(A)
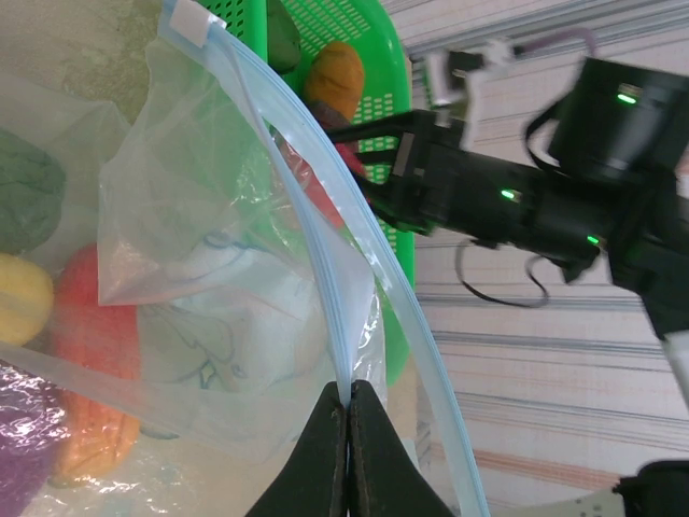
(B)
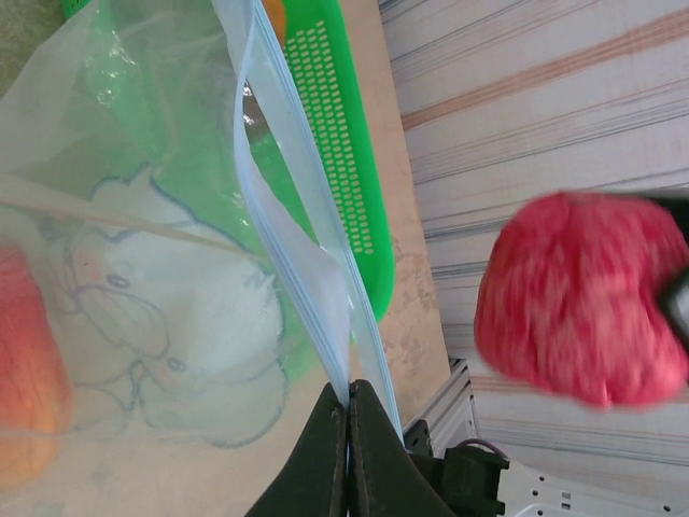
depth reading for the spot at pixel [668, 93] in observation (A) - 224 millimetres
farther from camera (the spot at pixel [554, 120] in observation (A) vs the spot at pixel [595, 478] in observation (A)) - the spot at pixel [595, 478] in observation (A)
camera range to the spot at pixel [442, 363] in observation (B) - 731 millimetres
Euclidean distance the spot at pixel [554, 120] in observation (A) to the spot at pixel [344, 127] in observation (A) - 136 millimetres
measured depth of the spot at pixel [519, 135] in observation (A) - 765 millimetres
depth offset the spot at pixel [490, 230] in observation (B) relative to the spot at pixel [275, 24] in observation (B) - 362 millimetres
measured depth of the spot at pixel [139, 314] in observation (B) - 258 millimetres
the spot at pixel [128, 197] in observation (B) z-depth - 258 millimetres
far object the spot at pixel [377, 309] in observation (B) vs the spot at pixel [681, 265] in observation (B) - the spot at pixel [377, 309] in observation (B)
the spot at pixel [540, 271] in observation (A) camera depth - 749 millimetres
